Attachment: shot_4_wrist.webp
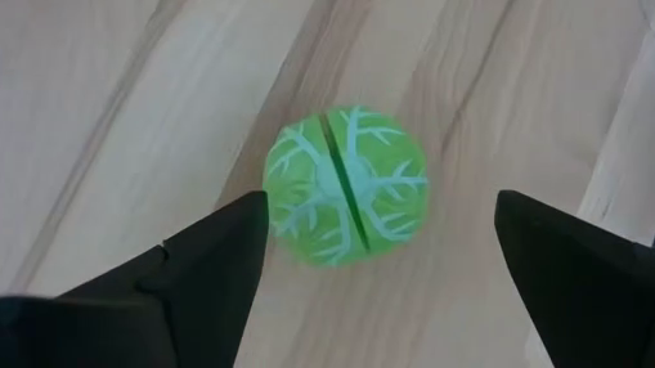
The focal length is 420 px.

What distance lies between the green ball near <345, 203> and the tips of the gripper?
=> 0.012 m.
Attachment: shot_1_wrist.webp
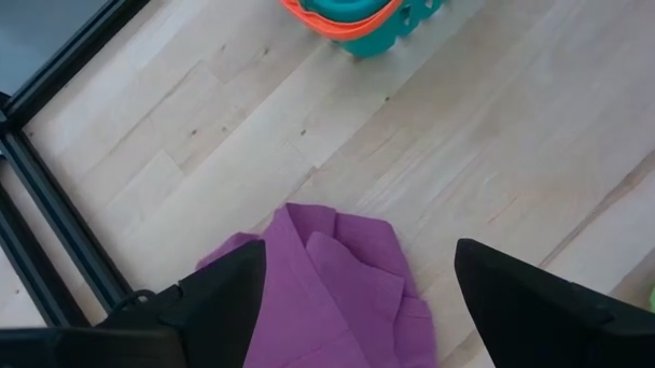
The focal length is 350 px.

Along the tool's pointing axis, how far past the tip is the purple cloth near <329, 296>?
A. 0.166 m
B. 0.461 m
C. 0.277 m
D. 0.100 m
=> D.
